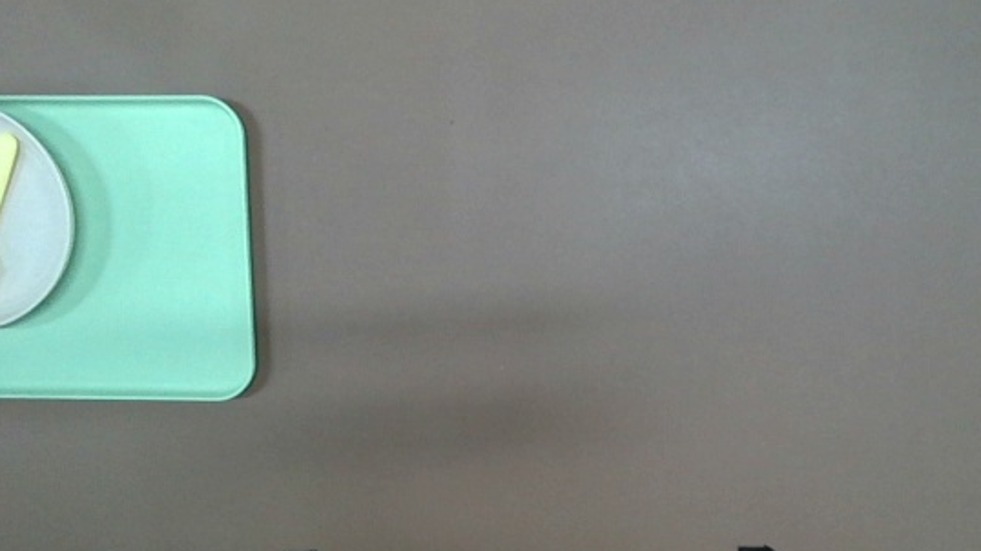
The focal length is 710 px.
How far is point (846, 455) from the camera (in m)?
0.619
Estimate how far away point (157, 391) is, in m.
0.632
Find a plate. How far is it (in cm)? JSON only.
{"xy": [35, 227], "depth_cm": 61.7}
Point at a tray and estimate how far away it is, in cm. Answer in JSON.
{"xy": [144, 318], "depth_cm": 62.5}
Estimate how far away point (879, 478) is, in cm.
62.0
